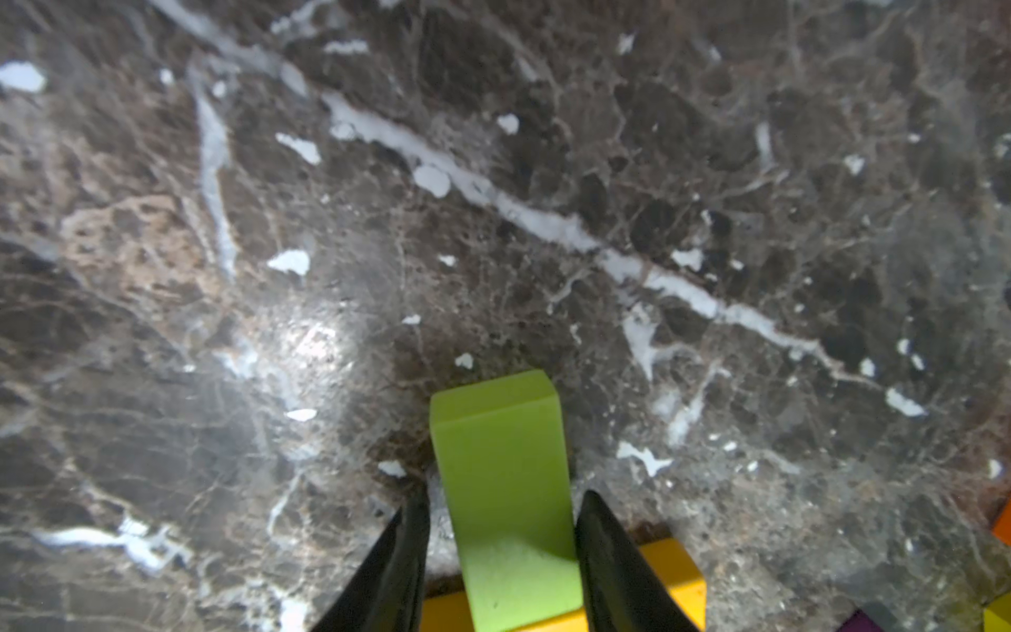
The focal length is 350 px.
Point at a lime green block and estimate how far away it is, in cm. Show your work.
Pixel: (496, 422)
Edges: (450, 516), (569, 489)
Size in pixels = sqrt((569 - 450)**2 + (516 - 489)**2) = 122 px
True size ~ 2.9 cm
Distance from the camera = focal length * true size / size in pixels = 350 * 2.9 / 122 = 8.3 cm
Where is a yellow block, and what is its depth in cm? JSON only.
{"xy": [444, 611], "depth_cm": 9.9}
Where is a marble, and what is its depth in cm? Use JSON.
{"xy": [732, 211], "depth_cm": 9.2}
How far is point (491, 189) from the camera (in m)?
0.082
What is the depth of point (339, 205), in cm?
7.8
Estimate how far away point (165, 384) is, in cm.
8.1
